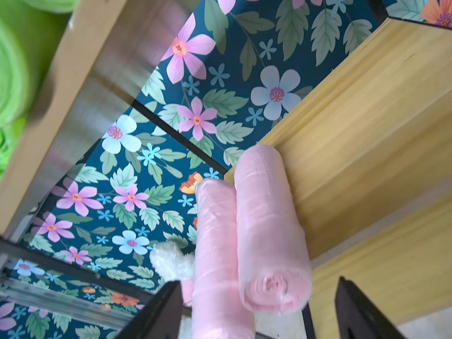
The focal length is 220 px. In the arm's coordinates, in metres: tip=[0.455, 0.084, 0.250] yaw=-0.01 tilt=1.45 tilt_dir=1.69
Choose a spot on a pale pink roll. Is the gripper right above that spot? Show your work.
Pale pink roll: pixel (276, 272)
Spot straight below the gripper: (347, 338)
Error right in the picture ≈ -0.011 m
Error up in the picture ≈ 0.024 m
Picture right, in the arm's axes = (cos(yaw), sin(yaw)) = (cos(-0.01), sin(-0.01)) = (1.000, -0.010)
Picture up, in the arm's axes = (-sin(yaw), cos(yaw)) = (0.010, 1.000)
Move = error right · picture right + error up · picture up = -0.011 · (1.000, -0.010) + 0.024 · (0.010, 1.000) = (-0.011, 0.024) m
Goal = tip + move = (0.455, 0.084) + (-0.011, 0.024) = (0.444, 0.108) m
Distance to move = √((-0.011)² + 0.024²) = 0.026 m
Lined up (within 0.02 m)? 0.026 ≥ 0.02, so no
